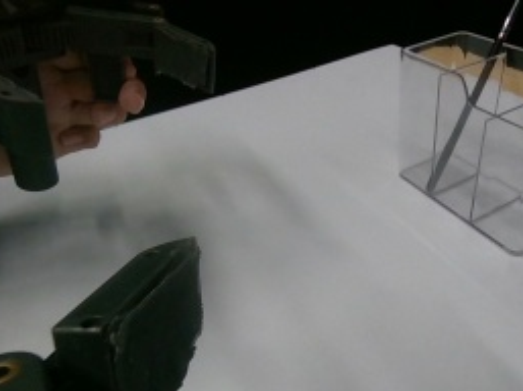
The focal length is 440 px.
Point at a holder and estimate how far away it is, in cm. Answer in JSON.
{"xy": [491, 170], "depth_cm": 27.1}
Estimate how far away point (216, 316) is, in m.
0.27
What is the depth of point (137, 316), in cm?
6.8
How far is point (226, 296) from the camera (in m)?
0.28
